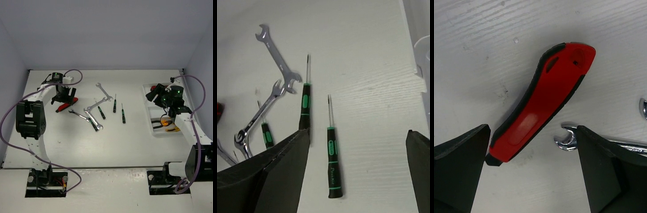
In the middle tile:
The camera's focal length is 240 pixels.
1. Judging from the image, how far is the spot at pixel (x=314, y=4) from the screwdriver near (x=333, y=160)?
The spot at pixel (x=314, y=4) and the screwdriver near (x=333, y=160) are 0.255 m apart.
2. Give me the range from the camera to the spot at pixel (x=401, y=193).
The depth at the spot at pixel (x=401, y=193) is 0.283 m.
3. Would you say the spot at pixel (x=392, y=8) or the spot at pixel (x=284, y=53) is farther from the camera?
Comparing the spot at pixel (x=284, y=53) and the spot at pixel (x=392, y=8), the more distant object is the spot at pixel (x=284, y=53).
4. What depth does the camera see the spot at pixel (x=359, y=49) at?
The depth at the spot at pixel (x=359, y=49) is 0.338 m.
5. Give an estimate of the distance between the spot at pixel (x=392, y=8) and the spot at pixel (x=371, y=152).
The spot at pixel (x=371, y=152) lies at a distance from the spot at pixel (x=392, y=8) of about 0.192 m.
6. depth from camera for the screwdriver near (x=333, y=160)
Judging by eye, the screwdriver near (x=333, y=160) is 0.340 m from the camera.
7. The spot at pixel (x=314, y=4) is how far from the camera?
The depth at the spot at pixel (x=314, y=4) is 0.402 m.
